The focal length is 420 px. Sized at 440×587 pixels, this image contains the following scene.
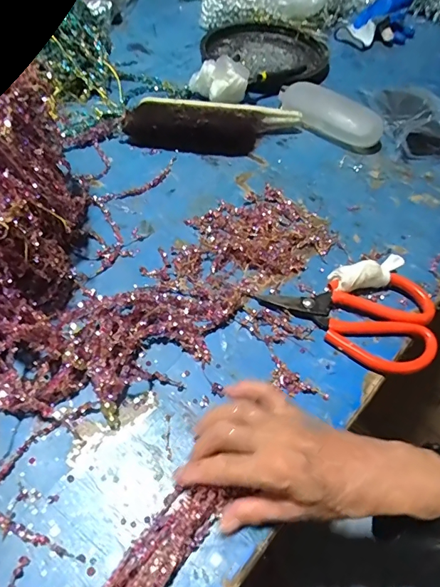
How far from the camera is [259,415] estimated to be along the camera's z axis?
31.4 cm

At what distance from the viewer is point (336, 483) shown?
281mm

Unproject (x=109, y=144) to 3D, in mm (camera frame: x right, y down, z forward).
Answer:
(-154, -207, 584)

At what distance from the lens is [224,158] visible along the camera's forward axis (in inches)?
22.96

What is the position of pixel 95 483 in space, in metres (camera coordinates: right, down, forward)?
(-0.098, 0.149, 0.329)

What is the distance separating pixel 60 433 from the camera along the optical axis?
34.9cm

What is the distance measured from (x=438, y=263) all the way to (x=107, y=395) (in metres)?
0.39

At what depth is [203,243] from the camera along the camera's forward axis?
18.92 inches

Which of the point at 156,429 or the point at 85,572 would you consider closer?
the point at 85,572

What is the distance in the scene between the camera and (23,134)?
382 millimetres

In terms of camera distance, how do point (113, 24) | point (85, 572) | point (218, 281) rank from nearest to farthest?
point (85, 572) → point (218, 281) → point (113, 24)

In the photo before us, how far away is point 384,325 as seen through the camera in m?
0.42

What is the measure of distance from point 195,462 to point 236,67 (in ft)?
1.72

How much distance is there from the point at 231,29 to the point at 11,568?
0.91 m

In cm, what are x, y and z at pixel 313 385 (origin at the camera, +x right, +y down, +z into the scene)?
(8.6, 8.4, 38.5)

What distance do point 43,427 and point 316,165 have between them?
46.8 centimetres

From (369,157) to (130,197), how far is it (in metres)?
0.34

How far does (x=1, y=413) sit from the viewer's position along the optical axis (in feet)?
1.17

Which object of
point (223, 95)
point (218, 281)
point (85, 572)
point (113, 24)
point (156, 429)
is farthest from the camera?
point (113, 24)

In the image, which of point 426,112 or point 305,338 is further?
point 426,112

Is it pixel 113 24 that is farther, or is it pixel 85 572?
pixel 113 24

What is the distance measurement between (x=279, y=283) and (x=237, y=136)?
0.24m

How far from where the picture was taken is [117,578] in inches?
11.10
